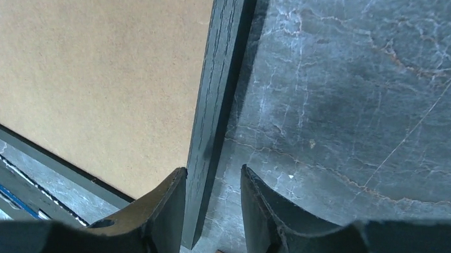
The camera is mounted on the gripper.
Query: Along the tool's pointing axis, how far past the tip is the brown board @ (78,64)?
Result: 7.5 centimetres
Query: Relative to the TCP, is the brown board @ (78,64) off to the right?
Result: no
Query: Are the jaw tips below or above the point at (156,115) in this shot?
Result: below
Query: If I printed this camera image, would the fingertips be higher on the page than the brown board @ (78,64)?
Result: no
